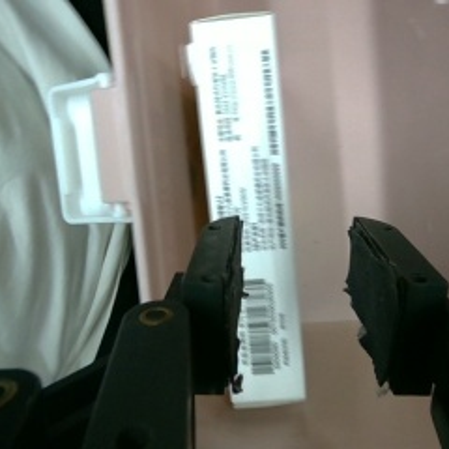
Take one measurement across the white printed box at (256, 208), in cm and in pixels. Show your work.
Physical span ≈ 2.8 cm
Edge pixels: (210, 213), (288, 206)
Span in pixels = sqrt((288 - 210)^2 + (213 - 206)^2) = 78 px
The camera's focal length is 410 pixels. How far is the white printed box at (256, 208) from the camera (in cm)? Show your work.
Distance = focal length * physical span / span in pixels = 410 * 2.8 / 78 = 14.7 cm
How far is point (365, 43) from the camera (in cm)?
22.3
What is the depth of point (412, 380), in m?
0.080
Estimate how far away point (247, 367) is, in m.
0.153
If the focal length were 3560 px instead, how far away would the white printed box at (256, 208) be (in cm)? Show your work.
Distance = focal length * physical span / span in pixels = 3560 * 2.8 / 78 = 127.8 cm
